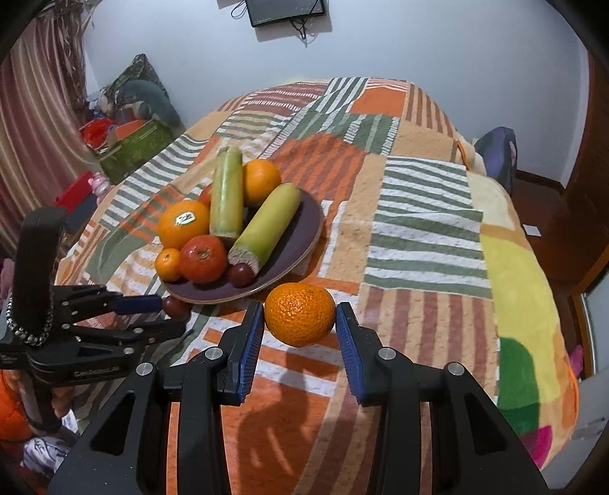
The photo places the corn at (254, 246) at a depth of 19.5 centimetres.
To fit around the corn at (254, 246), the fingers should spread 3.2 centimetres.
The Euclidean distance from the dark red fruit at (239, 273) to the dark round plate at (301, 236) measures 7.0 centimetres.
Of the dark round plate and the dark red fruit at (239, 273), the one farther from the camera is the dark round plate.
